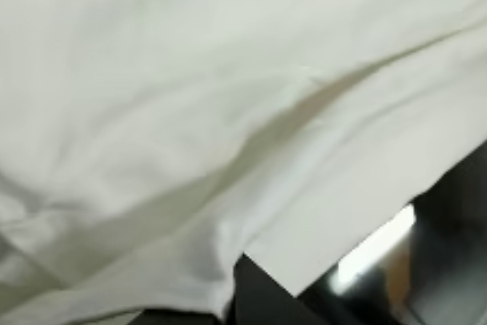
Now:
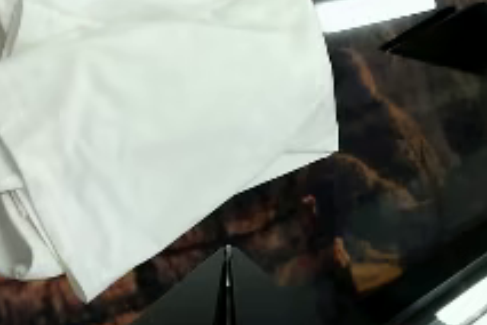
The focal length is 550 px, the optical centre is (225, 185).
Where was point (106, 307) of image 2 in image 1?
out of view
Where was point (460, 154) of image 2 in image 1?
out of view
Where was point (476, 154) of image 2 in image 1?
out of view
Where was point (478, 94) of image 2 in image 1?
out of view
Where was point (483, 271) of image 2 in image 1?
out of view
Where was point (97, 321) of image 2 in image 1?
out of view
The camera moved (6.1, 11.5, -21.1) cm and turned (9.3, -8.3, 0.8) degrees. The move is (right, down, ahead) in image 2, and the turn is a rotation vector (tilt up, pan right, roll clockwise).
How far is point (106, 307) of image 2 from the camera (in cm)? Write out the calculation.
In image 1: out of view, so can't triangulate
Depth ≈ 44.8 cm
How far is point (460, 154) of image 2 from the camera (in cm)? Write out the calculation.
In image 1: out of view, so can't triangulate
Depth ≈ 71.9 cm
